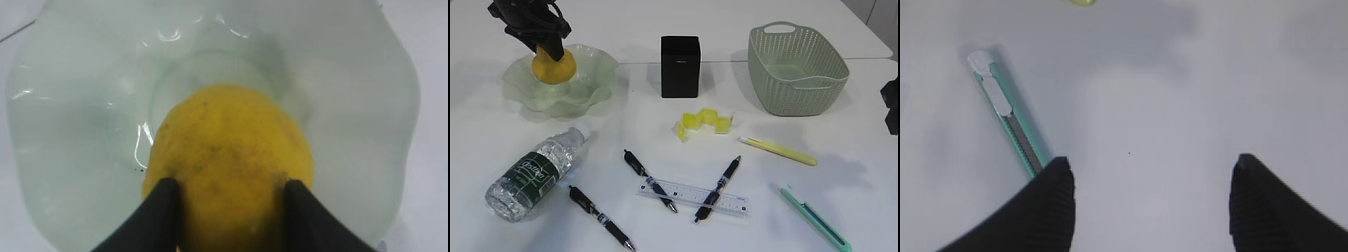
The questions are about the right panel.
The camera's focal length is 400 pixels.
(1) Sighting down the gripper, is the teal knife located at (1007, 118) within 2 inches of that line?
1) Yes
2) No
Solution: 2
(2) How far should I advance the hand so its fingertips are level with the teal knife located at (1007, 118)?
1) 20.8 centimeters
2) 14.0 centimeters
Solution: 2
